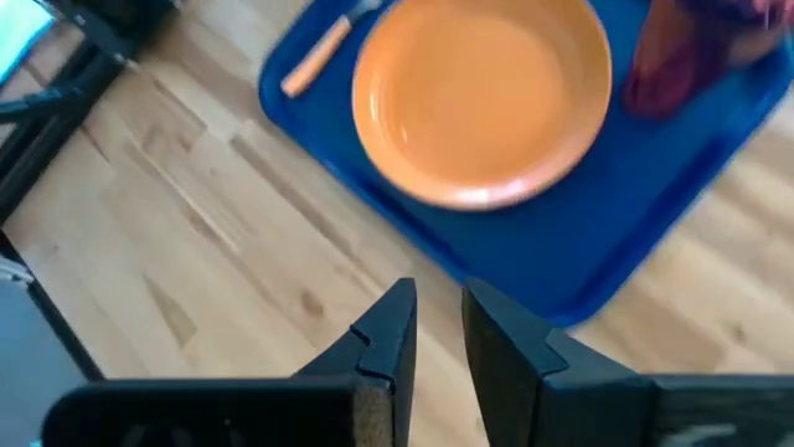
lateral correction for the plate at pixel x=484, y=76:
right
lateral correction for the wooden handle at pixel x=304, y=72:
left
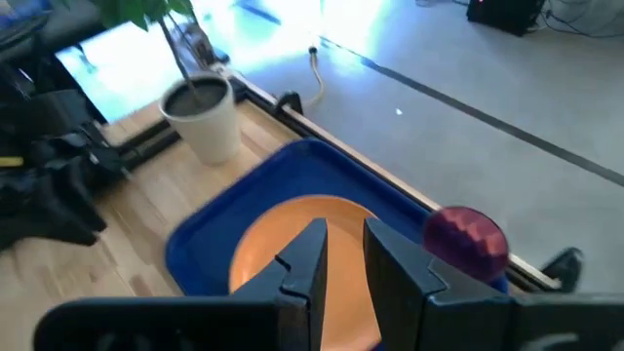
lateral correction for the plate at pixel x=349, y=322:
right
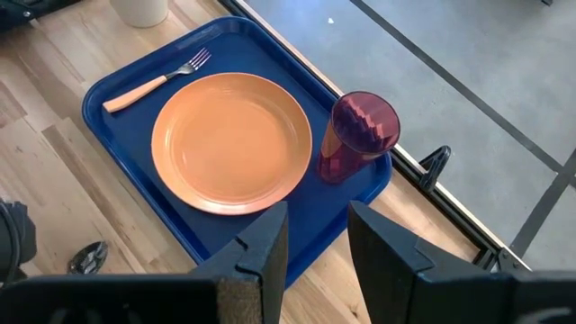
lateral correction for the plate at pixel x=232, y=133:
left
